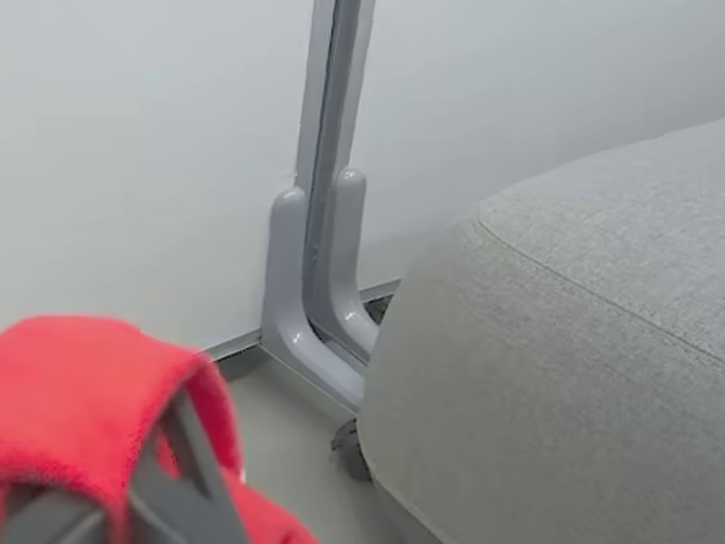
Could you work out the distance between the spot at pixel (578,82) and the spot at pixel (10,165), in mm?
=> 736 millimeters
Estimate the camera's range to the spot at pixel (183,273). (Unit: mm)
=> 760 millimeters
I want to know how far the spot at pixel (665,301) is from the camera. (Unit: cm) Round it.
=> 50 centimeters
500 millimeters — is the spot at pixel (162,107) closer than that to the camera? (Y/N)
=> N
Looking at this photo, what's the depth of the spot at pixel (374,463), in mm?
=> 666 millimeters
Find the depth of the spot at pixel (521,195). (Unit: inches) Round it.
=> 24 inches
